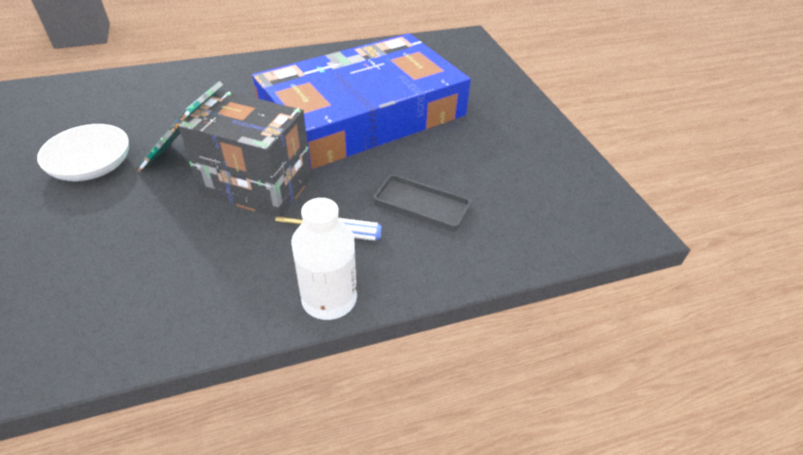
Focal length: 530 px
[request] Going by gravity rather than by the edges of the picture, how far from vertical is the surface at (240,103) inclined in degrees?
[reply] 90°
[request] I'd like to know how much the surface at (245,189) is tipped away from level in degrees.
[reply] 90°
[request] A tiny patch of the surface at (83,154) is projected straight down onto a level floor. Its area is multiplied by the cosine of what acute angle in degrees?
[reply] 0°
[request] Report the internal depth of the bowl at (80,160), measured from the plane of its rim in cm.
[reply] 2.1cm
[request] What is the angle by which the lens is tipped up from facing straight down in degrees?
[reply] 45°
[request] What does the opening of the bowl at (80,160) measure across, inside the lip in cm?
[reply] 9.5cm
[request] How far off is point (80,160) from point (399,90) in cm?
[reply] 41.2cm
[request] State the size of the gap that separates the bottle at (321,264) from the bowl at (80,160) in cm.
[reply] 29.5cm
